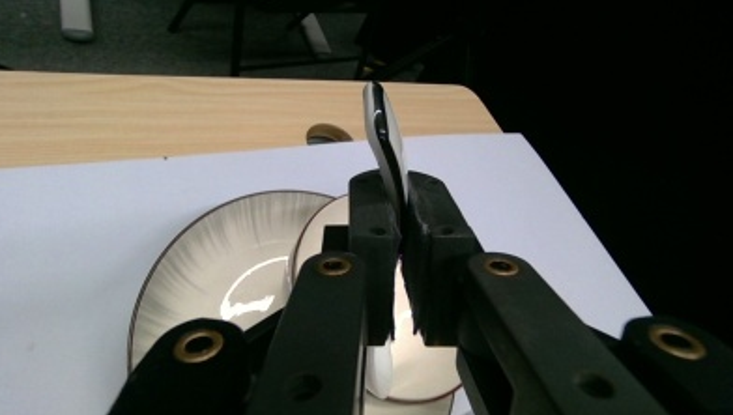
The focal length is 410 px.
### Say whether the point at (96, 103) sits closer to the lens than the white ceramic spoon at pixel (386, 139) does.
No

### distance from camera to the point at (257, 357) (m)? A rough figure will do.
Depth: 0.07 m.

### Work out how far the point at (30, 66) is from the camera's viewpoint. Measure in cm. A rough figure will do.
The camera is 100 cm from the point at (30, 66).

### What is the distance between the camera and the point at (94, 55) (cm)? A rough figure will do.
Roughly 109 cm.

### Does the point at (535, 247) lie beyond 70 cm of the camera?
No

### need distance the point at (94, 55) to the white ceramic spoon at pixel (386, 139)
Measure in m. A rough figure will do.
Estimated: 1.30 m.

